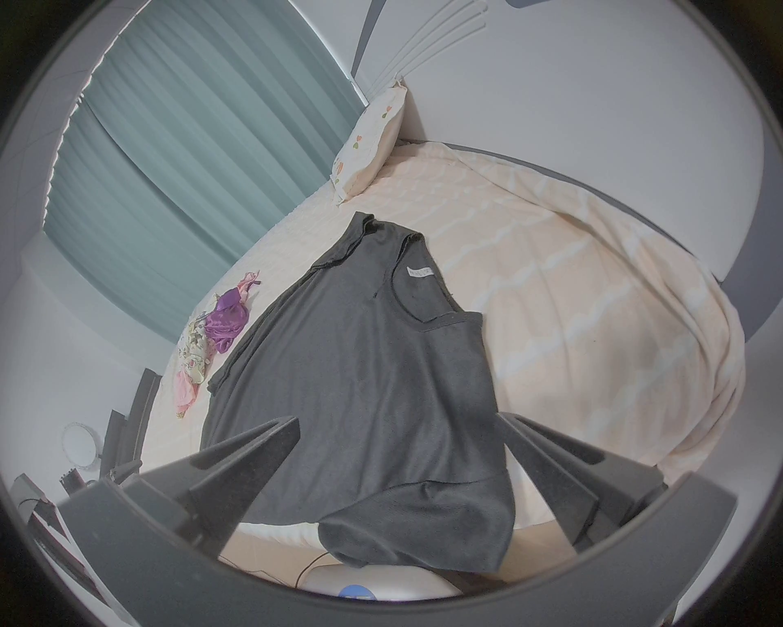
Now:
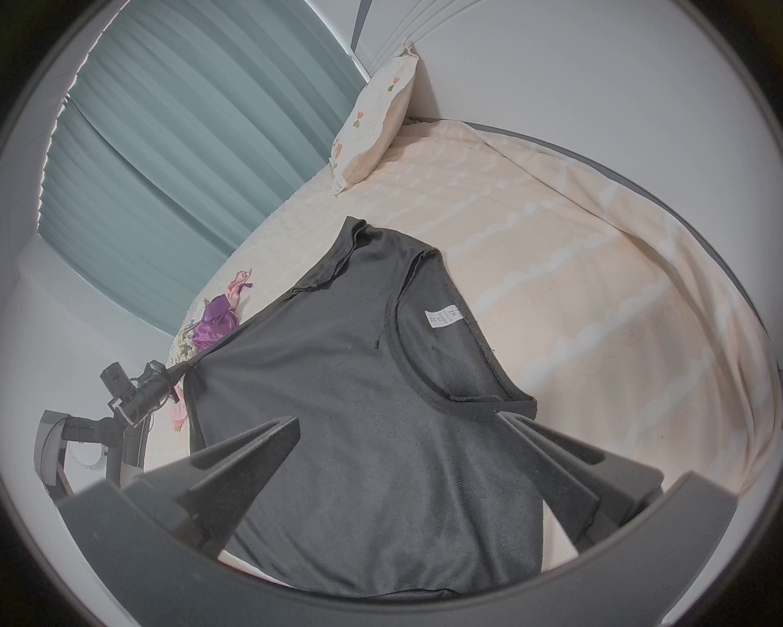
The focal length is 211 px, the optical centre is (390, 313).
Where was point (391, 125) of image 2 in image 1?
[384, 147]
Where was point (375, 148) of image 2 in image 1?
[371, 166]
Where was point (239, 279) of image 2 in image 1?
[247, 279]
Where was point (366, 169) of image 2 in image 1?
[363, 184]
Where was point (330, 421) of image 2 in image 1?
[336, 359]
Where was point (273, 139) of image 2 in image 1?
[277, 156]
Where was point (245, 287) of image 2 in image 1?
[254, 284]
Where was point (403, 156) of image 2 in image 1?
[394, 173]
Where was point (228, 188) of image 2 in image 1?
[234, 201]
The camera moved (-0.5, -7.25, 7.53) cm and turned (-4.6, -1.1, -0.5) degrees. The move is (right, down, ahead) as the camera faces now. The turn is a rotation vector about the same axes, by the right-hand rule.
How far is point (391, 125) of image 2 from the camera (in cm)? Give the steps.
In image 1: (384, 147)
Lens distortion: too large to triangulate
Estimated depth ≈ 42.0 cm
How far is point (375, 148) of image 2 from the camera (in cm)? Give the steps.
In image 1: (371, 166)
Lens distortion: too large to triangulate
Estimated depth ≈ 44.8 cm
